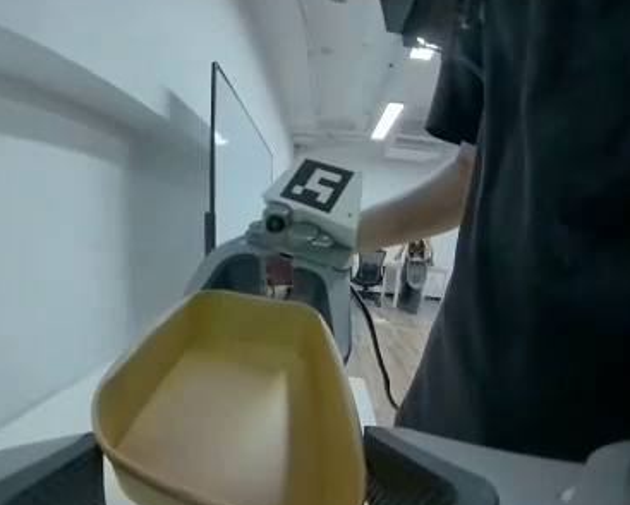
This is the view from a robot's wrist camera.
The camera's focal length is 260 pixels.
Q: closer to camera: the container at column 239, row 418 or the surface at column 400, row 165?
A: container at column 239, row 418
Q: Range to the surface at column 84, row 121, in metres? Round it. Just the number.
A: 0.56
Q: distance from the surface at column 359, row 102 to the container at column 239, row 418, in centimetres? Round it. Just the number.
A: 476
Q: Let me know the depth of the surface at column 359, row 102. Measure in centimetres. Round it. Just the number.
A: 410
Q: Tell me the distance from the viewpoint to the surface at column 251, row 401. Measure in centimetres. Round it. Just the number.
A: 11
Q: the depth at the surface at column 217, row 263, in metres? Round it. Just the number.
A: 0.22
